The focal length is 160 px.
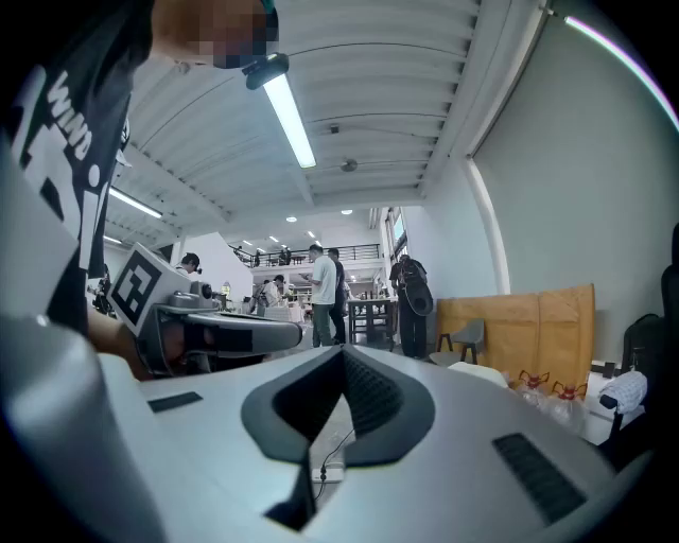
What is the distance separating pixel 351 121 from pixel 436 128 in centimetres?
99.4

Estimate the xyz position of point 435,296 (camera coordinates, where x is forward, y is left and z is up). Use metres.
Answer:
(2.318, -1.499, -0.491)

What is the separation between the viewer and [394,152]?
177.0 cm

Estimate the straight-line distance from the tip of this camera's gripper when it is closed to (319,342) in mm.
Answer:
2287

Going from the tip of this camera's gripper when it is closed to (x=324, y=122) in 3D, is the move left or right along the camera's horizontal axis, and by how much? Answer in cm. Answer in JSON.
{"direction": "left", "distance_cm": 17.8}

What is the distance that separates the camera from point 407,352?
1.933 m

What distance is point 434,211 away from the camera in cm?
219.9

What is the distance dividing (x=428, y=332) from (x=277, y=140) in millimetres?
3393

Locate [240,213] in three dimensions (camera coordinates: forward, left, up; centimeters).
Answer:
(287.5, 207.6, 106.8)

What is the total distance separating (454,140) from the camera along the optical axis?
1295 millimetres

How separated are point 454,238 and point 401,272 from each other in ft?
2.678

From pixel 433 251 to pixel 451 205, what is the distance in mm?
852

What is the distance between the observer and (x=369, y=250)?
4.548m

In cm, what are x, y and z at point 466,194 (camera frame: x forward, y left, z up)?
(140.5, -136.5, 78.0)

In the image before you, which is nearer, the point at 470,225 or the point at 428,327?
the point at 470,225

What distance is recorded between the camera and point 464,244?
1576mm

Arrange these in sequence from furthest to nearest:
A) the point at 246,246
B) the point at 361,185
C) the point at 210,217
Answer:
the point at 246,246
the point at 210,217
the point at 361,185

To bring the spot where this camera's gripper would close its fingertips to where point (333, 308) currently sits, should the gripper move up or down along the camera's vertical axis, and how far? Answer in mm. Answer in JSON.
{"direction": "down", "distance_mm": 574}

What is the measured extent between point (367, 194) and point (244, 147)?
1.953 metres

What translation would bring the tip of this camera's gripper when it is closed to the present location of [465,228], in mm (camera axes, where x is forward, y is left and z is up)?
(1417, -1406, 474)

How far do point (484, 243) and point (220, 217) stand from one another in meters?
4.188

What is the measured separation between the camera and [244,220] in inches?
112.05

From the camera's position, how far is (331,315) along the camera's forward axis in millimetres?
2308

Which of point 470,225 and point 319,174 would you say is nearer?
point 470,225

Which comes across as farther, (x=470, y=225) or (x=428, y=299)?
(x=428, y=299)

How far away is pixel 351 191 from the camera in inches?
102.51

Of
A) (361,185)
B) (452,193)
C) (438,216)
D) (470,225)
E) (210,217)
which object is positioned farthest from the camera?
(210,217)
